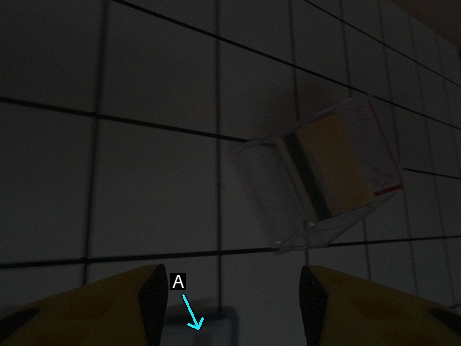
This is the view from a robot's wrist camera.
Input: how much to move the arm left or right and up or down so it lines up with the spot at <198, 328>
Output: 2.4 centimetres left and 11.9 centimetres down
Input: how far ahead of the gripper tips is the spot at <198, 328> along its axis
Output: 6.6 centimetres
